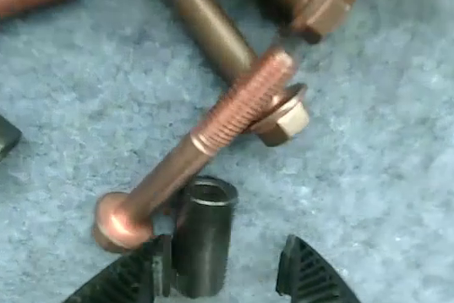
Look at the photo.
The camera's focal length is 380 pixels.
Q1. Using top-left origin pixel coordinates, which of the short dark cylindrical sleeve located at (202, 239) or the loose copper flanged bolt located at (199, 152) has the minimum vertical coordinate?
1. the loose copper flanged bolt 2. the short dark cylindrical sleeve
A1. 1

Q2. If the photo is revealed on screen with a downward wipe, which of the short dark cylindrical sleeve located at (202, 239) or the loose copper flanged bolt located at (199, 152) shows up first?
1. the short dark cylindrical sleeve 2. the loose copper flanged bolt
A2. 2

